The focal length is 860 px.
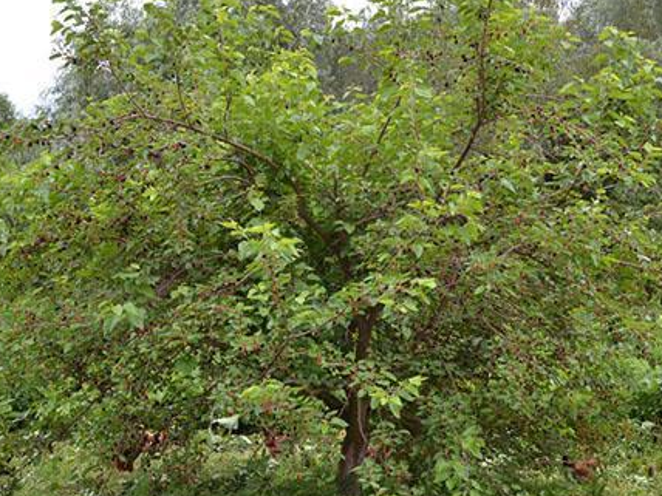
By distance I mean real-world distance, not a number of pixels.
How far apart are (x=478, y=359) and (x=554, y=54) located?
4.30ft

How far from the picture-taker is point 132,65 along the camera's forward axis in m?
3.39

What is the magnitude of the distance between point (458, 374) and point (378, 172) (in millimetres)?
868

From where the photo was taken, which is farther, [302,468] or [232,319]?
[302,468]

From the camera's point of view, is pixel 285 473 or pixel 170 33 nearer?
pixel 170 33

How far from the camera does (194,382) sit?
3.21 metres

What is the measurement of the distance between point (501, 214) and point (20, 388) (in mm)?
2141

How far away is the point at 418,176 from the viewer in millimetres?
2924

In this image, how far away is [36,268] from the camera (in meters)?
3.55

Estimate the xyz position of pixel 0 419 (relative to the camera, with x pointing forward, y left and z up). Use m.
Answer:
(3.93, 1.47, -0.77)

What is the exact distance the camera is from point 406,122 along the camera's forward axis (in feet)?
10.7

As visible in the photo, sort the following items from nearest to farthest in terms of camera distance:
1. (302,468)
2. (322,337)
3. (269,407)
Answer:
1. (269,407)
2. (322,337)
3. (302,468)

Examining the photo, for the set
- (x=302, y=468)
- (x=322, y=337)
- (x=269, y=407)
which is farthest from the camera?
(x=302, y=468)

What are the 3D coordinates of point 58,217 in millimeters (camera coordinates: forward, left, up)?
(3398, 1061, 121)

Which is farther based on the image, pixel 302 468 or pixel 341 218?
pixel 302 468

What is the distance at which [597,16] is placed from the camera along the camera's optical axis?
61.6 ft

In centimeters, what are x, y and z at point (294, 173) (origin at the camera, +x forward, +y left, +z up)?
(337, 14, 29)

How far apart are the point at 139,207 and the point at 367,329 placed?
3.30ft

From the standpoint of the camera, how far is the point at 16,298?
3.64m

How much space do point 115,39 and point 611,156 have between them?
1.93 meters

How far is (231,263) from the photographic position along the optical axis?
3415 millimetres

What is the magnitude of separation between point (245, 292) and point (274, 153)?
56 cm

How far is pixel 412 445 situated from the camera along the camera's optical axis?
327 cm
